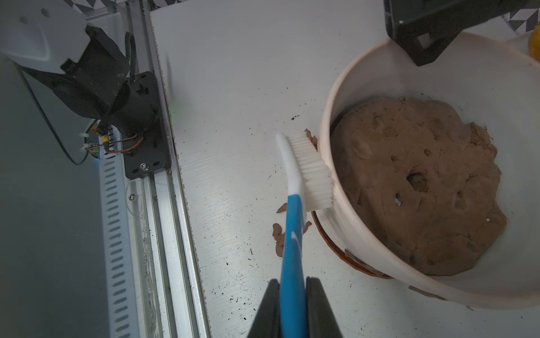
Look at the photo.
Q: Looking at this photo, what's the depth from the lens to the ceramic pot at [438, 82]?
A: approximately 0.193 m
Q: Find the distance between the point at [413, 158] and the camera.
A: approximately 0.180 m
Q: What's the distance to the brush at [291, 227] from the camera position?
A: approximately 0.094 m
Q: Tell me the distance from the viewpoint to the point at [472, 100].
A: approximately 0.190 m
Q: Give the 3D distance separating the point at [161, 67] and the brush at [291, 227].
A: approximately 0.428 m
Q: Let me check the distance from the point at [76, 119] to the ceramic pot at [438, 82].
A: approximately 0.553 m
